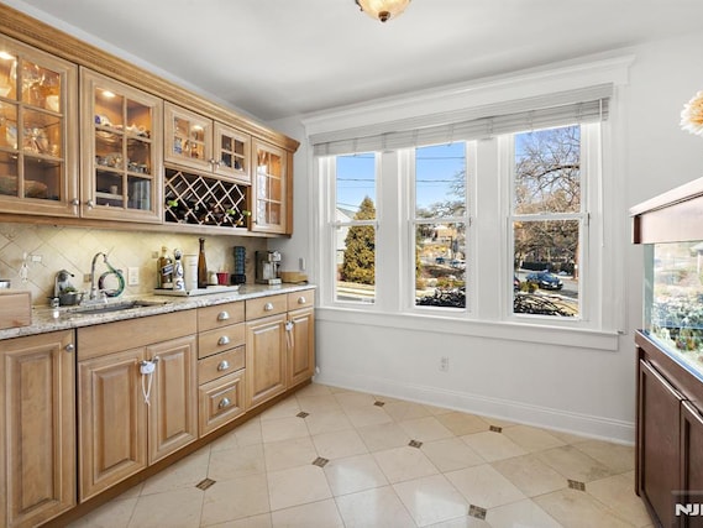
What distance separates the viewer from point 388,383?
322 cm

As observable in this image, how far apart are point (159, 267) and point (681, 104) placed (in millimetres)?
3695

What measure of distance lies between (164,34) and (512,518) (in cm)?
333

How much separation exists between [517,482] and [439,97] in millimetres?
2756

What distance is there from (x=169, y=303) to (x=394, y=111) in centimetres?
233

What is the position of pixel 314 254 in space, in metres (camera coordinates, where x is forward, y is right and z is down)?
(3.53, -0.36, -0.10)

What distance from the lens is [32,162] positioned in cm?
177

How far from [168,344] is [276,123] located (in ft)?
8.20

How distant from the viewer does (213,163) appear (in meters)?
2.70

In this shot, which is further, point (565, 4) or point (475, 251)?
point (475, 251)

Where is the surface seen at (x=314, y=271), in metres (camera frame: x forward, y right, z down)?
(3.54, -0.36, 0.07)

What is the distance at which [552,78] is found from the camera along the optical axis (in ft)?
8.42

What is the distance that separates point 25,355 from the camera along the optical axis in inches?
59.6

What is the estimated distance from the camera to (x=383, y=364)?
3.26m

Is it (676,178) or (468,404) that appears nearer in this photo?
(676,178)

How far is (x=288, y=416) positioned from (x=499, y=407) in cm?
165

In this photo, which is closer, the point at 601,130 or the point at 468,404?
the point at 601,130

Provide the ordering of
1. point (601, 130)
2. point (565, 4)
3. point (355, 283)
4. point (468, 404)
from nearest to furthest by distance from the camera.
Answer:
1. point (565, 4)
2. point (601, 130)
3. point (468, 404)
4. point (355, 283)

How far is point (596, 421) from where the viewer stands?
98.4 inches

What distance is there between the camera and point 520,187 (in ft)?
9.15

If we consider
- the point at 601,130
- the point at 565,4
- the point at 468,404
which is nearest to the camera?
the point at 565,4

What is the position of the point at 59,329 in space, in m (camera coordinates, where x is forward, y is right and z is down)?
(1.61, -1.29, 0.29)

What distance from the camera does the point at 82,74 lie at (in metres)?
1.92
